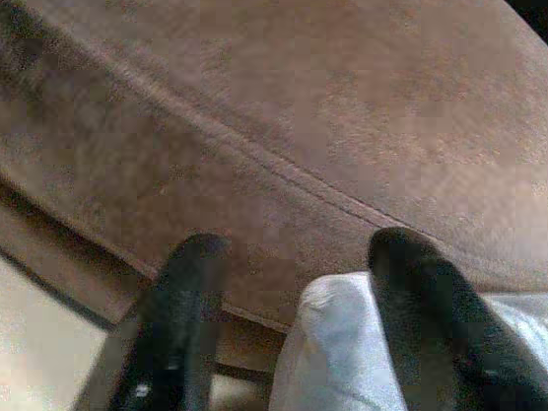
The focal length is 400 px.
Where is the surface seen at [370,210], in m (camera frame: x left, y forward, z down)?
(-0.038, 0.161, 0.002)

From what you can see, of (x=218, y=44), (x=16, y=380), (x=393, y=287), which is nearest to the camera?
(x=393, y=287)

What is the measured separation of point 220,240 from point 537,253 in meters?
0.150

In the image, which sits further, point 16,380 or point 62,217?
point 16,380

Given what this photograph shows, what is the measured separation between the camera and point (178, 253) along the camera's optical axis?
8.8 cm

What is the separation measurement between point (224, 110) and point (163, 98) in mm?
24

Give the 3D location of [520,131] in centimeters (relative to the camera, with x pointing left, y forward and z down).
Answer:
(-10.9, 18.0, -3.3)

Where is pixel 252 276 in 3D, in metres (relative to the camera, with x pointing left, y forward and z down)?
(0.011, 0.204, 0.036)

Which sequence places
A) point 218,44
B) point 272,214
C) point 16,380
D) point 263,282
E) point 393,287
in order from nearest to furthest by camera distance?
point 393,287 < point 218,44 < point 272,214 < point 263,282 < point 16,380

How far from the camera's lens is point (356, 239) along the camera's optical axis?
16.7 centimetres

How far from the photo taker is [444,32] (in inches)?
6.94

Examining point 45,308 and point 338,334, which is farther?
point 45,308

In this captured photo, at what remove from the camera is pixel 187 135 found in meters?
0.158

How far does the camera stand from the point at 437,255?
8.1cm

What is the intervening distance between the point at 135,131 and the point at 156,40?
3.9cm

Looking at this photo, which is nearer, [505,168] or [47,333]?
[505,168]

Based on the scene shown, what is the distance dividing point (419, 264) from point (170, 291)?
0.157 feet

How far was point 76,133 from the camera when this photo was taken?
180 mm

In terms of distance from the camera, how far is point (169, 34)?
0.143 metres

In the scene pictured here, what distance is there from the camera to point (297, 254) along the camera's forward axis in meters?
0.180

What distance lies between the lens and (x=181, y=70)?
146mm

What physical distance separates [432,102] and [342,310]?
94 millimetres
